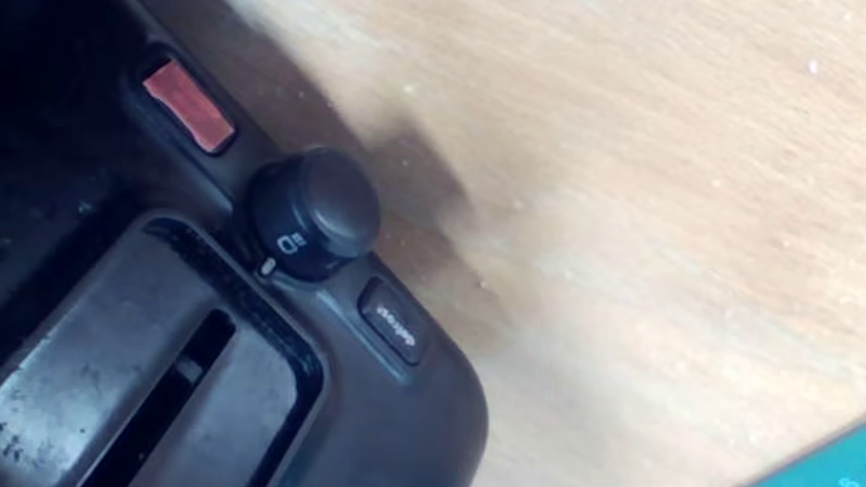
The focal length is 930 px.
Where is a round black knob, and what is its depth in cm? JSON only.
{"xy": [310, 203], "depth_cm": 26.8}
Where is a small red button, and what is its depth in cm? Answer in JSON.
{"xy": [181, 96], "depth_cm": 27.0}
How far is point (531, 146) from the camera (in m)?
0.303
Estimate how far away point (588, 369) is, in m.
0.364
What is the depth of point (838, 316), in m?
0.306
